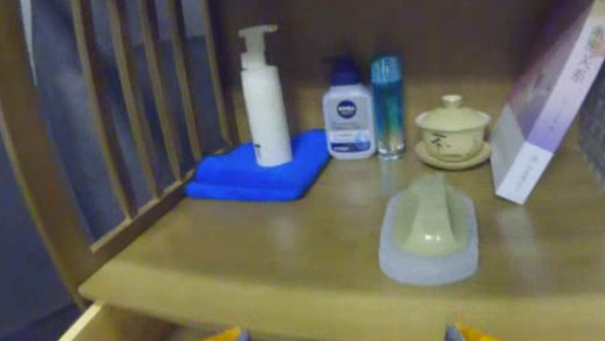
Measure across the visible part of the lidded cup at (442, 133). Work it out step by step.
Physical span: about 7.6 cm
Edges: (416, 133), (486, 133)
Span in pixels = 486 - 416 = 70 px
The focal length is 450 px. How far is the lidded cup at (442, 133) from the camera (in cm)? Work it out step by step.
Depth = focal length * physical span / span in pixels = 450 * 7.6 / 70 = 48.9 cm
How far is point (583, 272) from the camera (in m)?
0.290
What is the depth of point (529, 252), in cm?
32.5
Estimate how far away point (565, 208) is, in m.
0.381
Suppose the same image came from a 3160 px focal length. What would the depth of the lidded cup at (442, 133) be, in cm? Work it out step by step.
Depth = focal length * physical span / span in pixels = 3160 * 7.6 / 70 = 343.1 cm
